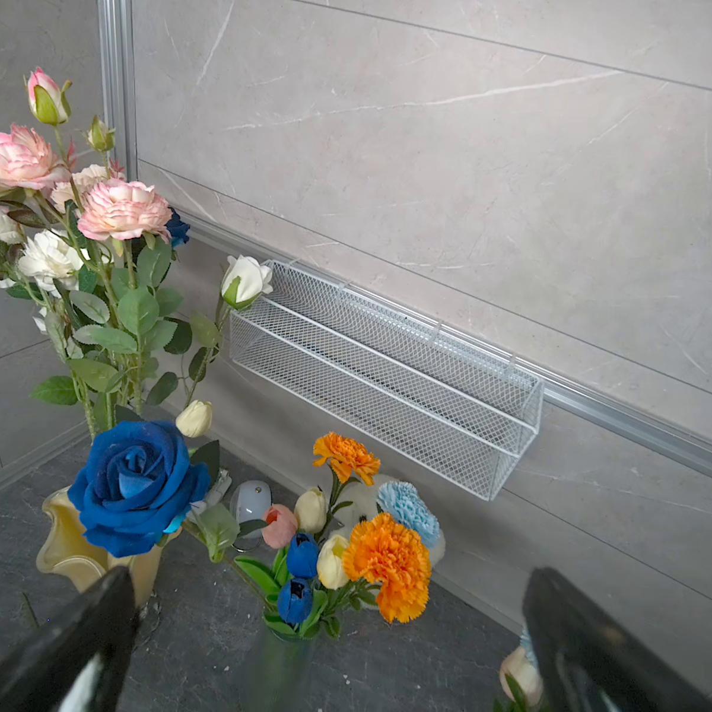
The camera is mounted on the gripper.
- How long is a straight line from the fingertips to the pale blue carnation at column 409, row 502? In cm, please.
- Close to 31.5 centimeters.
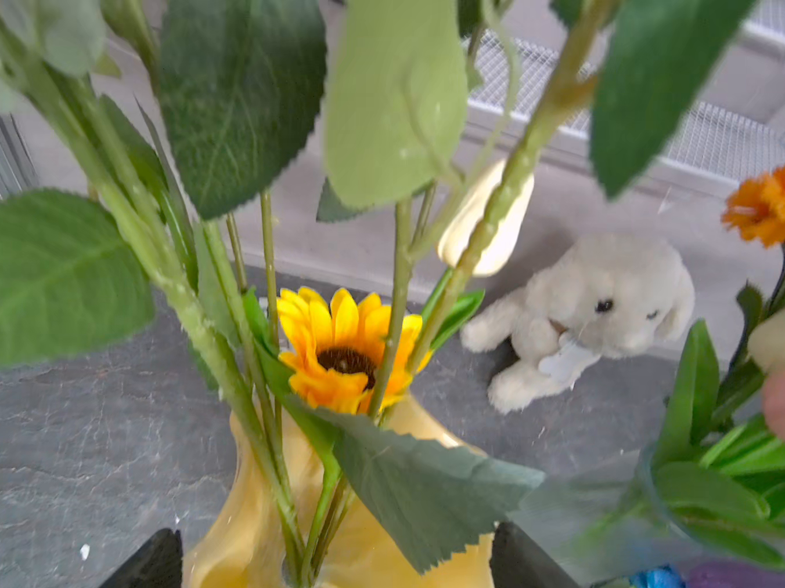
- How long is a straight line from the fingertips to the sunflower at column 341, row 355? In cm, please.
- Close to 8.4 centimeters.
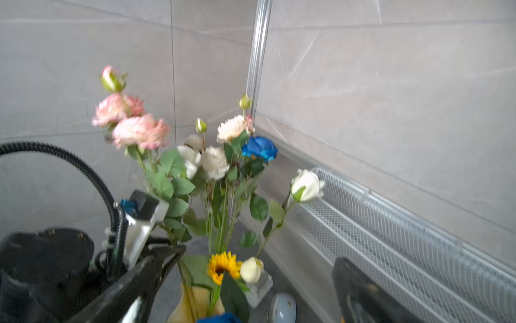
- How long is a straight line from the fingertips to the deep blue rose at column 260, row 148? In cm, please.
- Close to 27.6 centimeters.
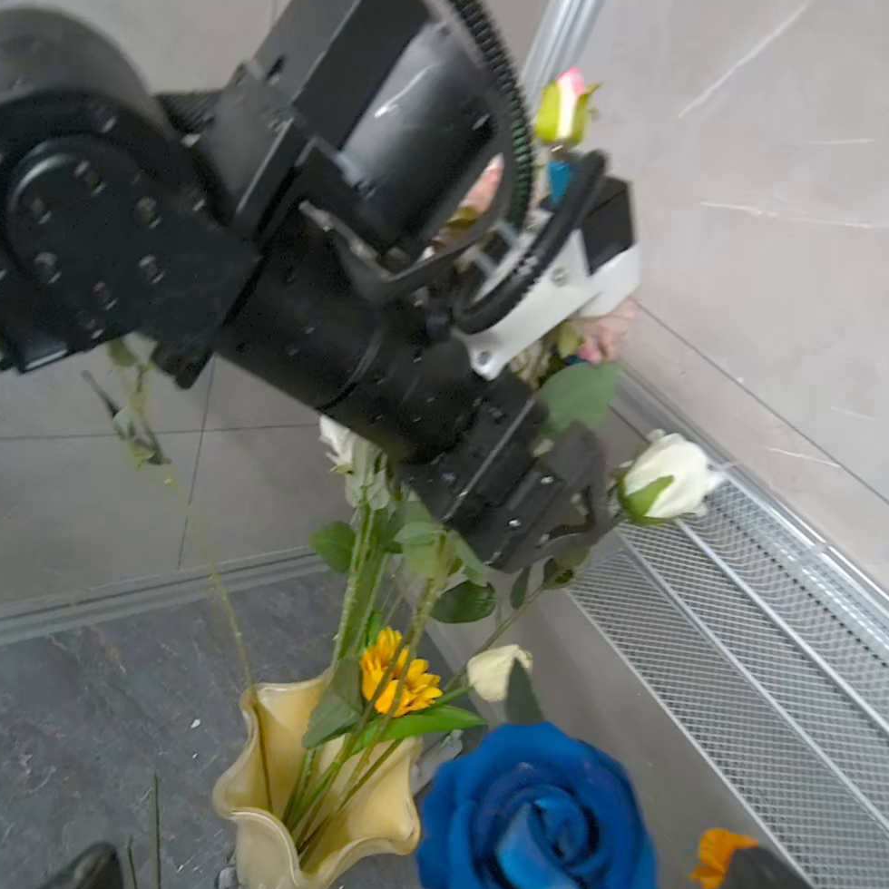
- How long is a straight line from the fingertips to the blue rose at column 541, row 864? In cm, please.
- Close to 7.9 centimeters.
